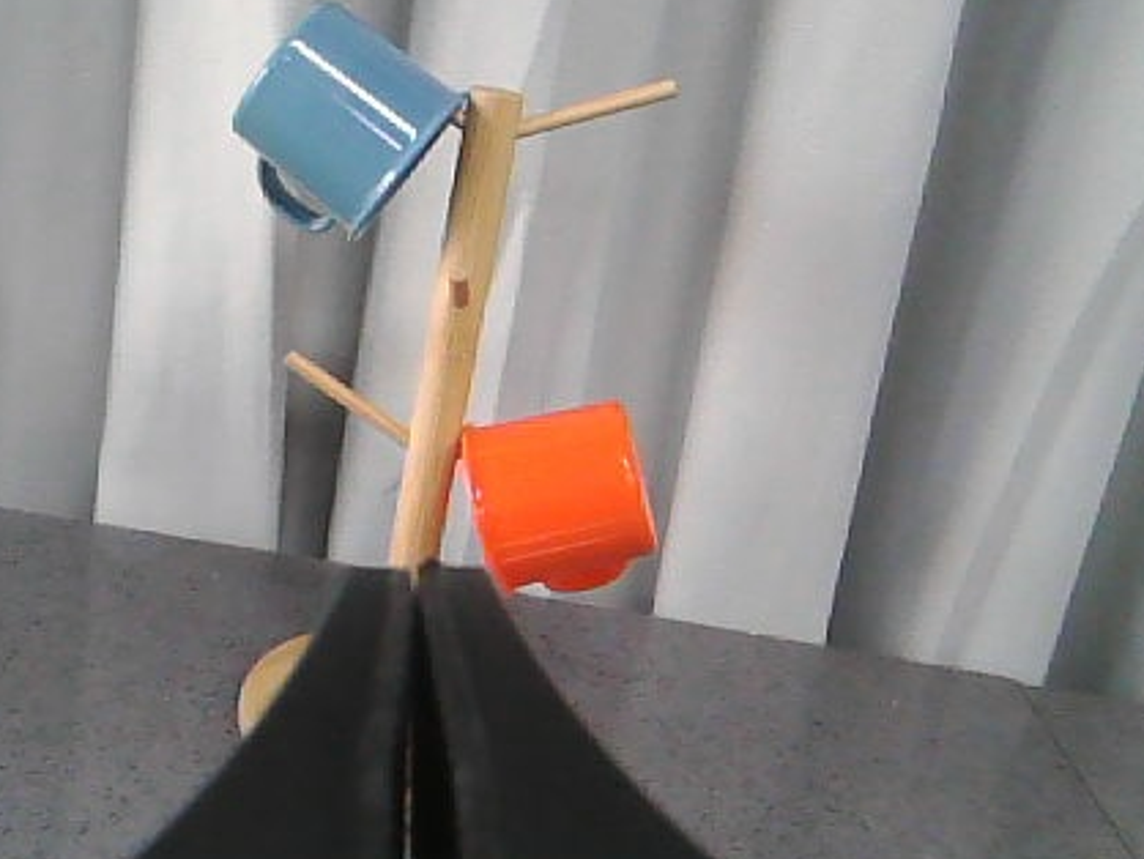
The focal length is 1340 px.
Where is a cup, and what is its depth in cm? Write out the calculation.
Location: (343, 113)
Opposite edges: (264, 68), (404, 178)
Apparent size = √((404 - 264)² + (178 - 68)²) = 178 px
Physical size ≈ 6.8 cm
Depth = focal length · physical size / apparent size = 1340 · 6.8 / 178 = 51.2 cm
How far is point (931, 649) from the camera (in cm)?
74.0
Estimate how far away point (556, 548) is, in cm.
54.6
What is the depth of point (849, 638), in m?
0.76
